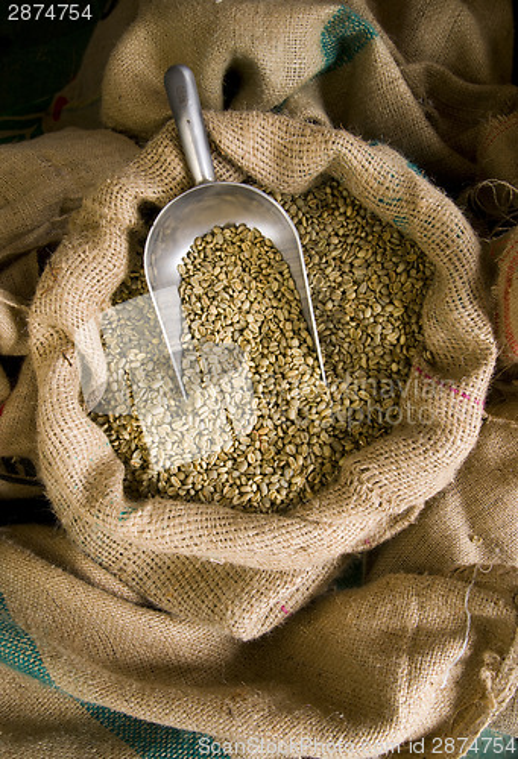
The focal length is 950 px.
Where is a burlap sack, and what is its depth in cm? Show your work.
Position in the image: (363, 481)
Edge pixels: (163, 604), (363, 144)
Size in the image = √((363 − 163)² + (604 − 144)²) = 502 px
Actual size ≈ 45.8 cm
Distance from the camera = focal length × actual size ÷ size in the image = 950 × 45.8 ÷ 502 = 86.7 cm
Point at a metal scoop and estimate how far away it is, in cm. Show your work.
Position in the image: (205, 217)
Edge pixels: (184, 66), (184, 396)
Size in the image = 396 − 66 = 330 px
Actual size ≈ 31.8 cm
Distance from the camera = focal length × actual size ÷ size in the image = 950 × 31.8 ÷ 330 = 91.5 cm
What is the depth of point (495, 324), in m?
0.873
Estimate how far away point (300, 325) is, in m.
0.930
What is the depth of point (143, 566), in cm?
89.7
